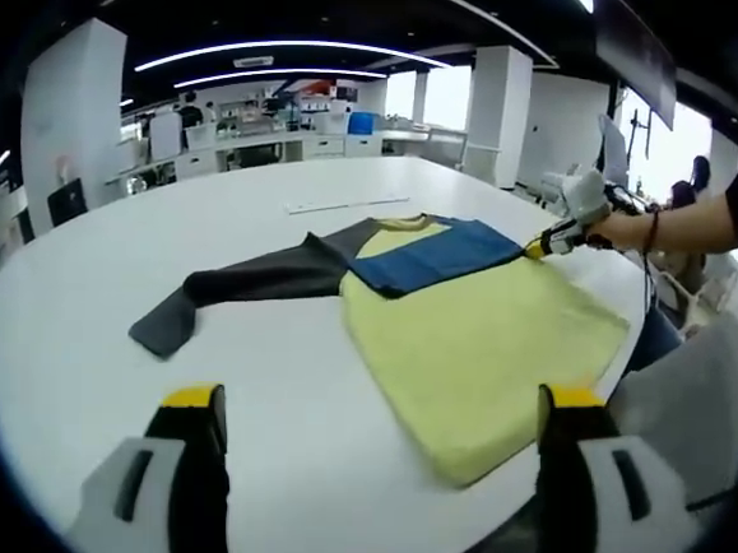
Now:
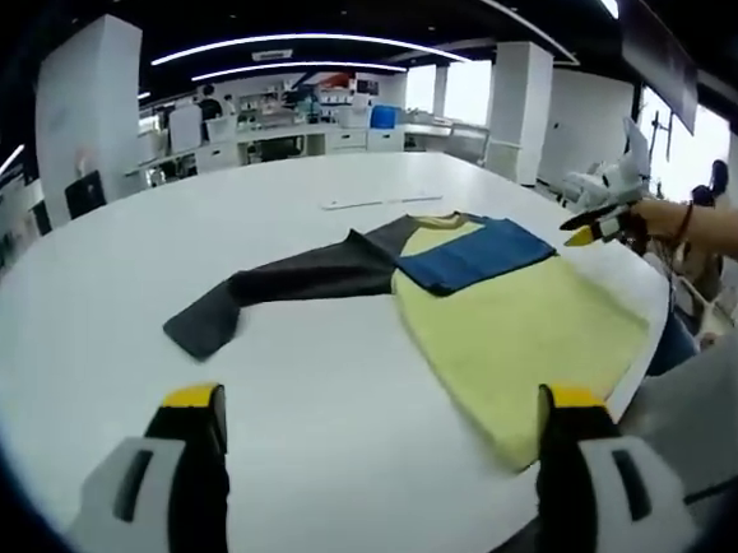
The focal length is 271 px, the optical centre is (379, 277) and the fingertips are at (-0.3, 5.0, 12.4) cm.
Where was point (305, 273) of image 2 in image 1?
[257, 274]
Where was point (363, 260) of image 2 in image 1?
[317, 262]
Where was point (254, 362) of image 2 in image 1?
[209, 362]
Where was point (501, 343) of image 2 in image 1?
[454, 346]
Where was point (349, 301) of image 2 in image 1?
[298, 302]
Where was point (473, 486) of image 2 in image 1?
[420, 500]
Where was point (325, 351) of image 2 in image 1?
[270, 351]
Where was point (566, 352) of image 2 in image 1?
[530, 354]
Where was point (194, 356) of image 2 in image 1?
[158, 355]
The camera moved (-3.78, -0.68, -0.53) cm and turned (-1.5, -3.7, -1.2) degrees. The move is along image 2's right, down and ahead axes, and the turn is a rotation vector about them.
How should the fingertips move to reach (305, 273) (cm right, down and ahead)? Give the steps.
Same point in image 1: (257, 274)
Lens distortion: too large to triangulate
Depth by eye ≈ 31.7 cm
Right of the camera ≈ -8.9 cm
Down from the camera ≈ -0.5 cm
Offset = (right, down, depth) - fingertips = (-8.9, -0.5, 31.7) - (-0.3, 5.0, 12.4) = (-8.6, -5.5, 19.3) cm
Between the fingers? no
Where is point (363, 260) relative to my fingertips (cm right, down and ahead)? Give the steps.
Same point in image 1: (317, 262)
Lens distortion: small
With the camera's turn undone = (317, 262) rotated by (1.5, 3.7, 1.2) degrees = (335, 254)
Shift in x = 335 - 363 = -28 px
Pixels from centre = 335 - 379 = -44 px
Depth = (focal length * move right - pixels from centre * move ahead) / shift = (271 * (-3.78) - (-44) * (-0.53)) / (-28) = (-1024.38 - 23.32) / (-28) = -1047.7 / (-28) = 37.4 cm
Right of the camera = (x - centre x) * depth / focal length = (363 - 379) * 37.4 / 271 = -2.2 cm
Down from the camera = (y - centre y) * depth / focal length = (260 - 277) * 37.4 / 271 = -2.3 cm
Offset = (right, down, depth) - fingertips = (-2.2, -2.3, 37.4) - (-0.3, 5.0, 12.4) = (-1.9, -7.3, 25.0) cm
Between the fingers? no
